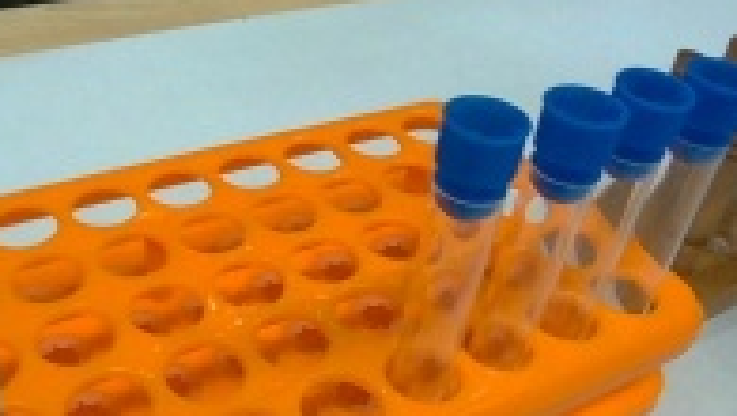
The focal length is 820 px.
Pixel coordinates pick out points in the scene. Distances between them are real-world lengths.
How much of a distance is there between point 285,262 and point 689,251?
0.488 ft

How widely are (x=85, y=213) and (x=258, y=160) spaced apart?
0.184 ft

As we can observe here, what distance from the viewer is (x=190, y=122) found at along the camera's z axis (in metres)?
0.36

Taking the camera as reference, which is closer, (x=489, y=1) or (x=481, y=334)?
(x=481, y=334)

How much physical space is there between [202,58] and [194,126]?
0.210ft

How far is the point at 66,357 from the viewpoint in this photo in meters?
0.19

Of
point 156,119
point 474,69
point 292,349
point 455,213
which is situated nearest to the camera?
point 455,213

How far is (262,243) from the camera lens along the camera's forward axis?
0.727 ft

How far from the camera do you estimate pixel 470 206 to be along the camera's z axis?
0.15 m

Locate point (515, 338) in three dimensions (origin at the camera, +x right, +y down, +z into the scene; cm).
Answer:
(3.5, 3.1, 19.6)

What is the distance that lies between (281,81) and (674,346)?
0.24 metres

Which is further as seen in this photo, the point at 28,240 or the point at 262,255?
the point at 28,240

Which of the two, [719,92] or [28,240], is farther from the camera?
[28,240]

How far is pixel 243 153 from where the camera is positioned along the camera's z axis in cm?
25.5

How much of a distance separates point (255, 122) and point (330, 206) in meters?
0.14

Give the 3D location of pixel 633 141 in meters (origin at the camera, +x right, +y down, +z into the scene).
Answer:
(0.054, -0.013, 0.173)

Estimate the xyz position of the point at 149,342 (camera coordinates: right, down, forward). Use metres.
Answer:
(-0.051, 0.031, 0.187)

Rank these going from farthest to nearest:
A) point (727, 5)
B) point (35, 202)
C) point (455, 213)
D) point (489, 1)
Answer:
point (727, 5), point (489, 1), point (35, 202), point (455, 213)

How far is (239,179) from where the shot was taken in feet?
0.88

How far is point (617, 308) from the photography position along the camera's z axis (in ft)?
0.71

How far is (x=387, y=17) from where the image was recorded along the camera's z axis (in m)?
0.47

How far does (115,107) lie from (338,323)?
203 millimetres

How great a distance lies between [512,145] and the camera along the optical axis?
0.15 m
